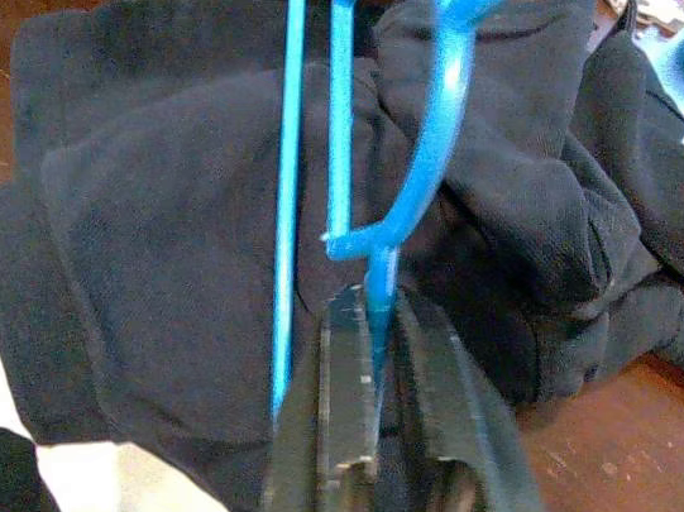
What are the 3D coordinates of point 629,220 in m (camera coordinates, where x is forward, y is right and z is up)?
(0.194, 0.109, 0.013)

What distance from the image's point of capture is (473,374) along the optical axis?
3.07 inches

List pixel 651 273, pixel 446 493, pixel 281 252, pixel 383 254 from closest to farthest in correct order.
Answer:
1. pixel 446 493
2. pixel 383 254
3. pixel 281 252
4. pixel 651 273

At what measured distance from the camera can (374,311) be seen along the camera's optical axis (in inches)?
3.81

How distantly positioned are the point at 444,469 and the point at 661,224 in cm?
20.4

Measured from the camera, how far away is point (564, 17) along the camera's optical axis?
0.220 metres

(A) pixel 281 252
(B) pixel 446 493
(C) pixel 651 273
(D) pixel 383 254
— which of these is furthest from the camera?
(C) pixel 651 273

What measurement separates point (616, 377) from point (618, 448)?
0.031 metres

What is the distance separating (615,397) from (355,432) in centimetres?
20.3

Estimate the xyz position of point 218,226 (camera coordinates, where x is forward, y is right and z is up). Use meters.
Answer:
(0.167, -0.041, 0.010)

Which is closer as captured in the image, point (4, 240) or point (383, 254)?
point (383, 254)

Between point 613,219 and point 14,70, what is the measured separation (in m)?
0.251

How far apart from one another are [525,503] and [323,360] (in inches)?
1.30

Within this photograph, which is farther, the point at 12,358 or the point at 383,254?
the point at 12,358

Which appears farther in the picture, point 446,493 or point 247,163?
point 247,163

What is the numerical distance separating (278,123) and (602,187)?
12.6cm

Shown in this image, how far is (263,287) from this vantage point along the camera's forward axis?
16.4cm

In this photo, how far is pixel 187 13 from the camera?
9.38 inches

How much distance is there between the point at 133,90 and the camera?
22.0 cm

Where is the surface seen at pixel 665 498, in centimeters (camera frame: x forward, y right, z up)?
(21.3, 13.2, -9.9)

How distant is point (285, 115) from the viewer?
0.171m

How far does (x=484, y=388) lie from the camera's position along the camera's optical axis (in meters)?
0.076

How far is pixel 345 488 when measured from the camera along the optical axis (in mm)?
64
